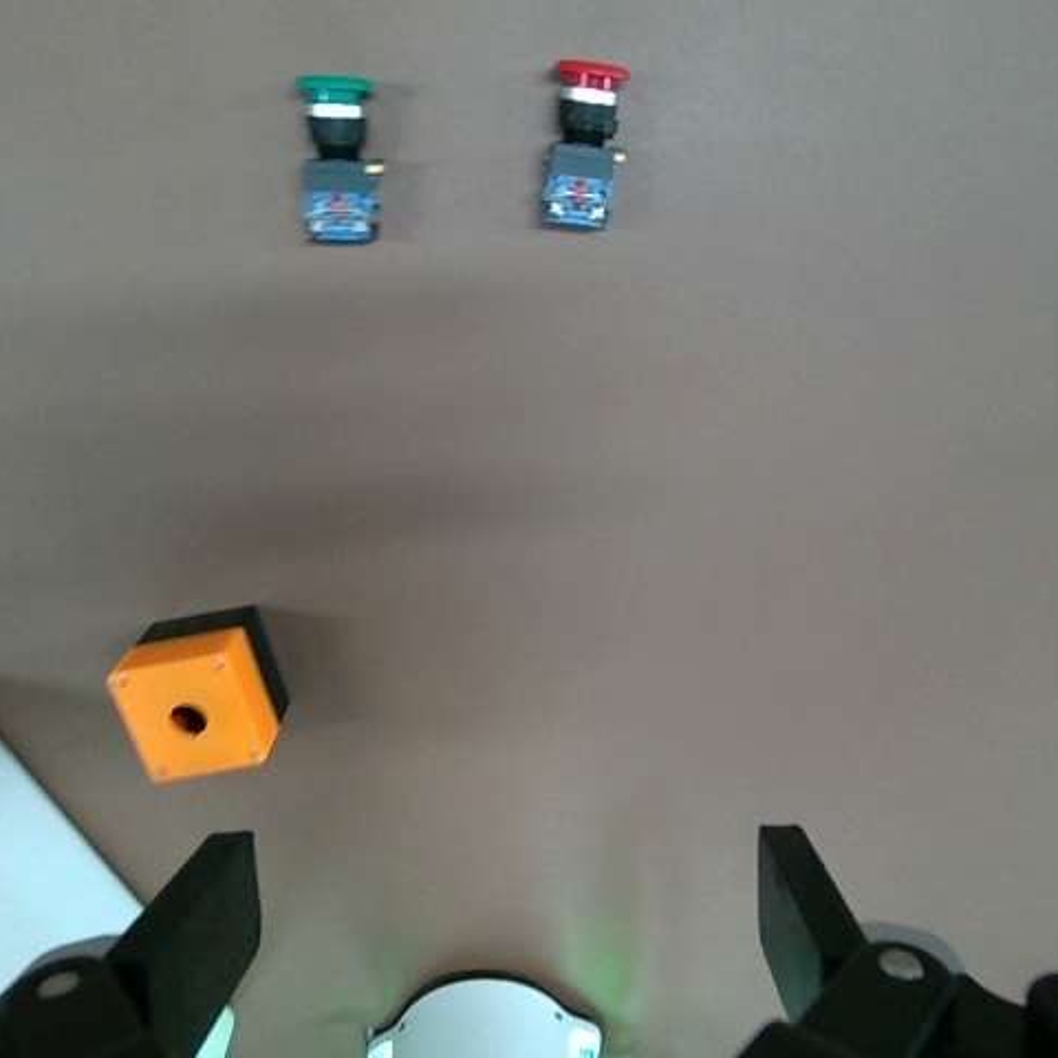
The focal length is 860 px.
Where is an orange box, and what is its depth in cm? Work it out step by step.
Location: (199, 695)
Endpoints: (183, 618), (213, 771)
Apparent size = sqrt((213 - 183)**2 + (771 - 618)**2) = 156 px
Physical size ~ 9.8 cm
Depth = focal length * physical size / apparent size = 860 * 9.8 / 156 = 54.0 cm
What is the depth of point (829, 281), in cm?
48.3
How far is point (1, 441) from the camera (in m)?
0.50
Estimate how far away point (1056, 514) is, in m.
0.54
